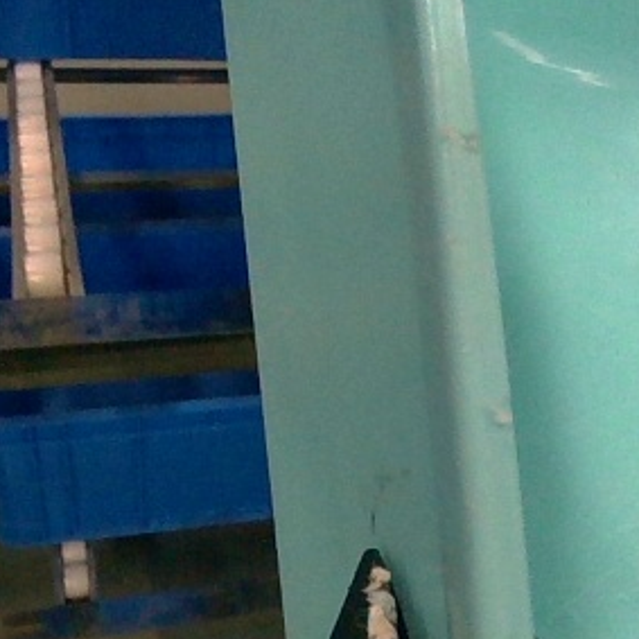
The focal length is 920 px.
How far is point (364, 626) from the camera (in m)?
0.08
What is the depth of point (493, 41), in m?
0.18
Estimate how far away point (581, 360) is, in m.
0.18
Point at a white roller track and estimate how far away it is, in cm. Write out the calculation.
Pixel: (39, 181)
Endpoints: (10, 180), (66, 178)
Size in the image = √((66 − 10)² + (180 − 178)²) = 56 px
Physical size ≈ 3.8 cm
Depth = focal length × physical size ÷ size in the image = 920 × 3.8 ÷ 56 = 62.4 cm
